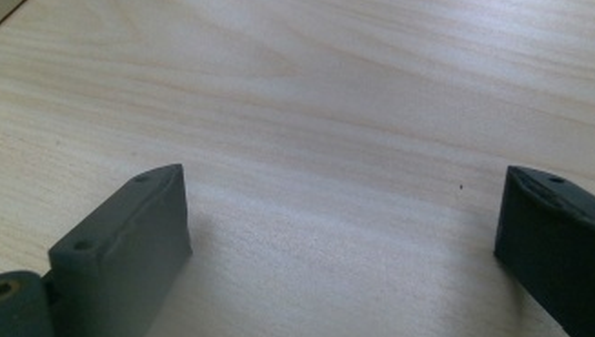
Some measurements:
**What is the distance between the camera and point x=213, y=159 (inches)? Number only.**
4.6

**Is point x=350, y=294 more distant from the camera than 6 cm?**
Yep.

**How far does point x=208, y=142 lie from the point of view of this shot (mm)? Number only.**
120

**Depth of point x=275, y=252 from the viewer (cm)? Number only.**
10.4

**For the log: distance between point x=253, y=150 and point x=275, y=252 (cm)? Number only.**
3.2

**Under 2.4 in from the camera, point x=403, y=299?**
Nope.

